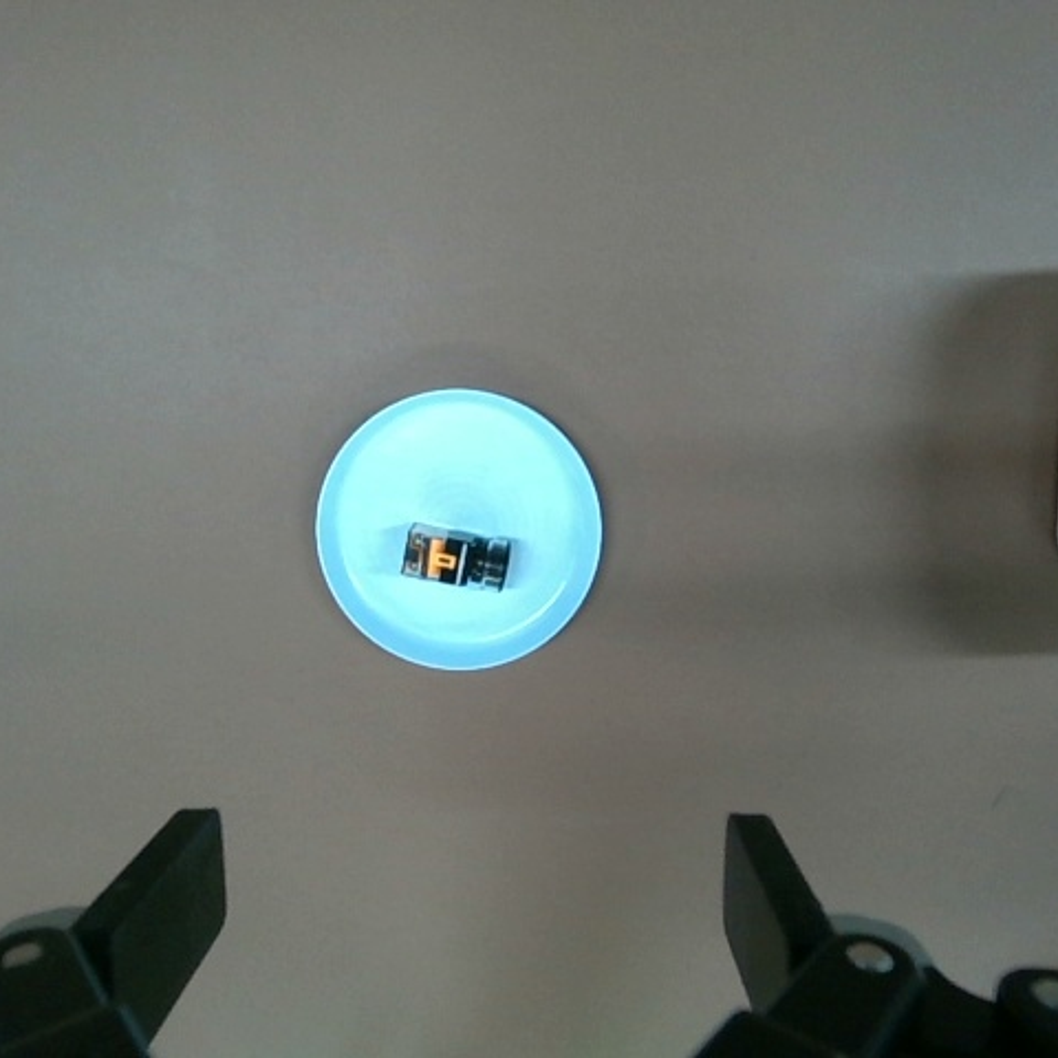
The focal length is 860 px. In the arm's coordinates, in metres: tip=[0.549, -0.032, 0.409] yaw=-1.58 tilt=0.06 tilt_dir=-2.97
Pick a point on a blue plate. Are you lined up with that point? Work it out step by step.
Blue plate: pixel (468, 461)
Where the gripper would land: (505, 544)
Offset right in the picture ≈ -0.023 m
Offset up in the picture ≈ 0.054 m
Picture right, in the arm's axes = (cos(yaw), sin(yaw)) = (cos(-1.58), sin(-1.58)) = (-0.009, -1.000)
Picture up, in the arm's axes = (-sin(yaw), cos(yaw)) = (1.000, -0.009)
Move = offset right × picture right + offset up × picture up = -0.023 × (-0.009, -1.000) + 0.054 × (1.000, -0.009) = (0.054, 0.023) m
Goal = tip + move = (0.549, -0.032) + (0.054, 0.023) = (0.603, -0.009) m
Length of the move = √(0.054² + 0.023²) = 0.059 m
Lined up (within 0.02 m)? 0.059 ≥ 0.02, so no
